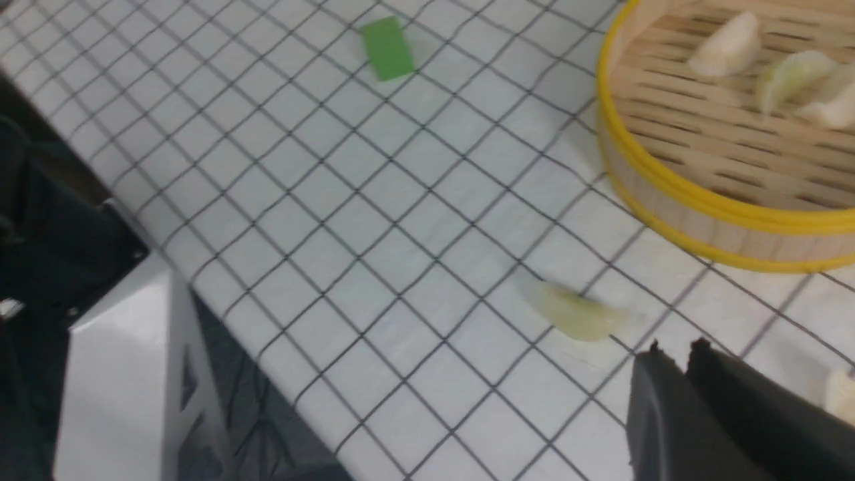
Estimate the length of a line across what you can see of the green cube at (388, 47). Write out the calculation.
Real size ≈ 3.5 cm
Endpoints: (368, 55), (406, 42)
Apparent size = √((406 − 368)² + (55 − 42)²) = 40 px
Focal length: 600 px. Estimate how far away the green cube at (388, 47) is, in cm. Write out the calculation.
Distance = focal length × real size ÷ apparent size = 600 × 3.5 ÷ 40 = 52.5 cm
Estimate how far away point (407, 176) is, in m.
0.492
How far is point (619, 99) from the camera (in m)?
0.441
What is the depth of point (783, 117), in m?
0.403
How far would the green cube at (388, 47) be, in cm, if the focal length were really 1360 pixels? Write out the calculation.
Distance = focal length × real size ÷ apparent size = 1360 × 3.5 ÷ 40 = 119.0 cm
